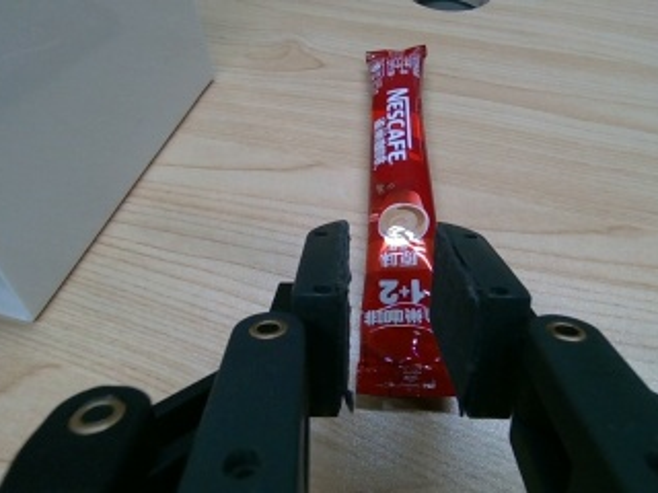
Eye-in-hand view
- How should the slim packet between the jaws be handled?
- Grip it gently by its sides so the thin wrapper doesn't tear or burst.
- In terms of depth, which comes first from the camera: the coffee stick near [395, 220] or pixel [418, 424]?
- Pixel [418, 424].
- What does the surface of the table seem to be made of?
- Light wood or wood-effect laminate
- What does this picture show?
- Two black gripper jaws sit on either side of a red Nescafe stick packet on a light wood-grain table, with a plain whitish object at the left.
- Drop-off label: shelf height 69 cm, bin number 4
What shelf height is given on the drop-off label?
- The label gives a shelf height of 69 cm.
